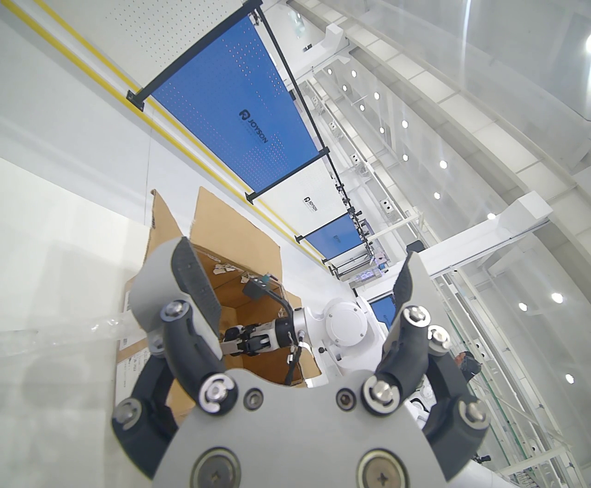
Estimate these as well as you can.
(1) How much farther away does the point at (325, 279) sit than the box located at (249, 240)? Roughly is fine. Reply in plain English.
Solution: Roughly 4.2 meters.
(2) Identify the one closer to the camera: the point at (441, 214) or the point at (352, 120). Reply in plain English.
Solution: The point at (441, 214) is closer to the camera.
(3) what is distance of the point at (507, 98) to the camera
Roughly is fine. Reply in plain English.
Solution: About 5.9 meters.
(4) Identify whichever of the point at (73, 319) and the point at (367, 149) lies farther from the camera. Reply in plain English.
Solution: It would be the point at (367, 149).
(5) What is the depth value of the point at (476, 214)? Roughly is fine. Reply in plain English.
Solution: I'd say 7.2 meters.
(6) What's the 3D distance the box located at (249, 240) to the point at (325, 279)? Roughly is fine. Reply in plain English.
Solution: I get 4.3 meters.
